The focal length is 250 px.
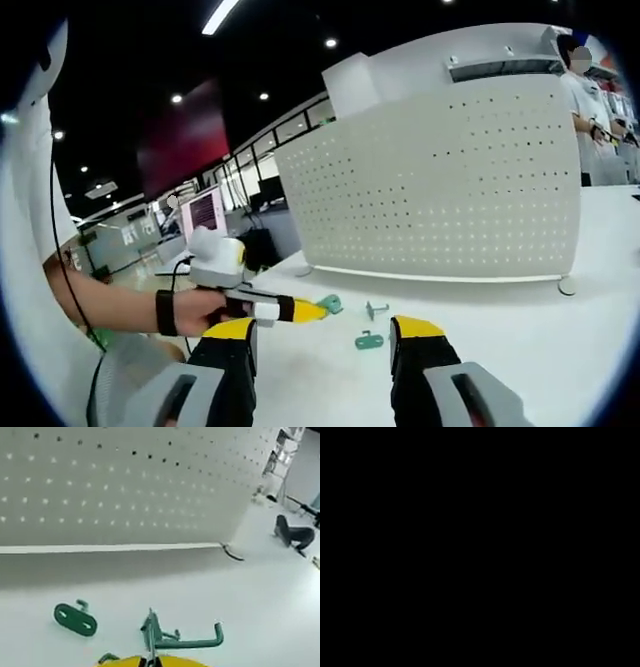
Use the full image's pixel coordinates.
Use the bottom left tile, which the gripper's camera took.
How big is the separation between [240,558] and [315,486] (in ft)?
15.877

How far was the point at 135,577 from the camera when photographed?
0.340m

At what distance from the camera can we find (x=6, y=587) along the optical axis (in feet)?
0.756

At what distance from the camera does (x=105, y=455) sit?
0.939ft

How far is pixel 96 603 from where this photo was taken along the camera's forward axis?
0.885 feet

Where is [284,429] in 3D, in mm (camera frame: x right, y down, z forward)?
(2330, -2128, 3799)

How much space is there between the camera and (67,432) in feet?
0.794

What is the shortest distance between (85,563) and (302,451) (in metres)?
5.492

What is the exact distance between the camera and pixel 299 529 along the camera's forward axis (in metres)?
0.819

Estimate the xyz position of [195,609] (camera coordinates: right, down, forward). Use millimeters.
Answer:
(48, 83, 325)

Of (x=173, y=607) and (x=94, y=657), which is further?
(x=173, y=607)

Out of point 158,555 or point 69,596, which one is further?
point 158,555

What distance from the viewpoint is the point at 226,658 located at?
260 millimetres

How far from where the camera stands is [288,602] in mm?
435

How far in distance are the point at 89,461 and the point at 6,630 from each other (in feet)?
0.691

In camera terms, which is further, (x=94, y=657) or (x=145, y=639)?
(x=145, y=639)

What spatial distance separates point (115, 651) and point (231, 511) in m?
0.385
